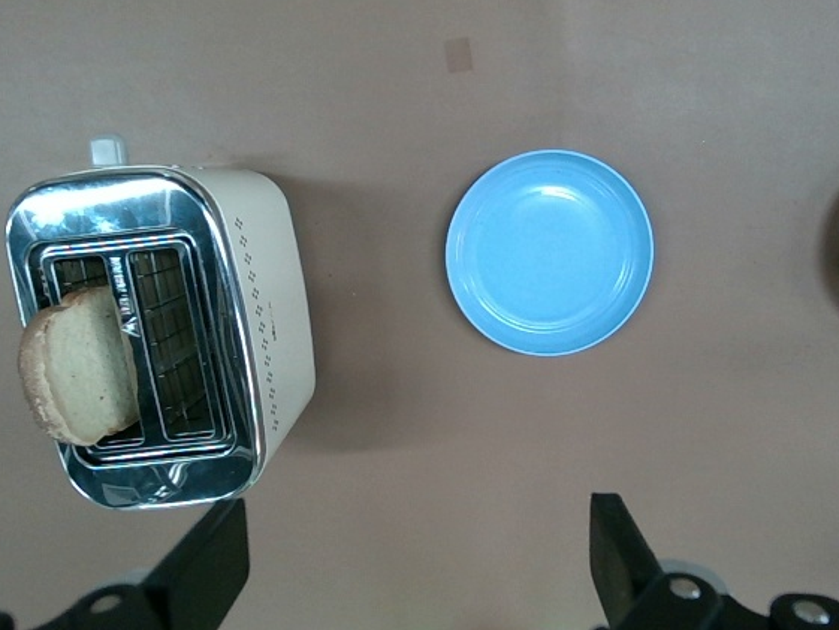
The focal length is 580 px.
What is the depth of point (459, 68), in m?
0.541
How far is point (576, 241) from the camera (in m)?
0.564
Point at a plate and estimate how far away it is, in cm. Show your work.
Location: (549, 252)
Edges: (446, 252), (652, 252)
Size in pixels = 652 - 446 = 206 px
True size ≈ 19.9 cm
Depth = focal length · true size / size in pixels = 580 · 19.9 / 206 = 56.0 cm
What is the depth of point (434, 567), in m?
0.642
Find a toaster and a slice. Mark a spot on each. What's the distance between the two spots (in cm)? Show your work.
Toaster: at (193, 249), depth ≈ 39.1 cm
Slice: at (77, 368), depth ≈ 38.3 cm
Gap across the image ≈ 11.0 cm
Depth gap = 39.1 - 38.3 = 0.8 cm
Straight-line distance = √(gap across the image² + depth gap²) = √(11.0² + 0.8²) = 11.0 cm
